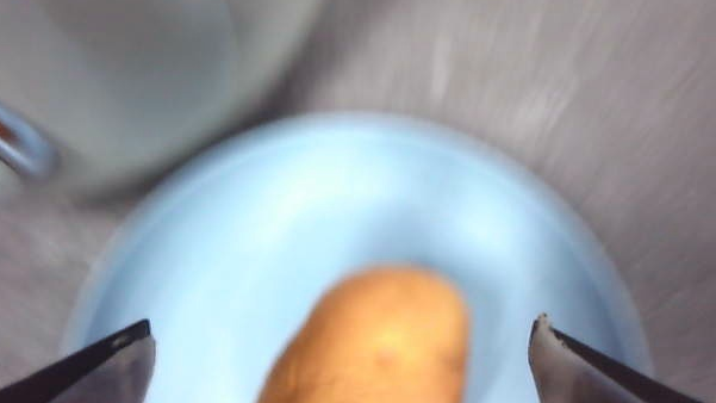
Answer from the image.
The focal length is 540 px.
camera-to-potato distance (cm): 14.8
the plate seen at x=304, y=202 left or right of hand: left
side offset from the gripper to the potato (cm; use signs: + is right): +0.5
the potato vert. offset from the gripper's centerline, wrist cam (cm; use signs: + is up): -2.2
remaining stroke from the jaw tips to the plate seen at x=304, y=202 (cm): 9.3
up-down alignment to the plate seen at x=304, y=202, tool frame (cm; positive means up): +0.5
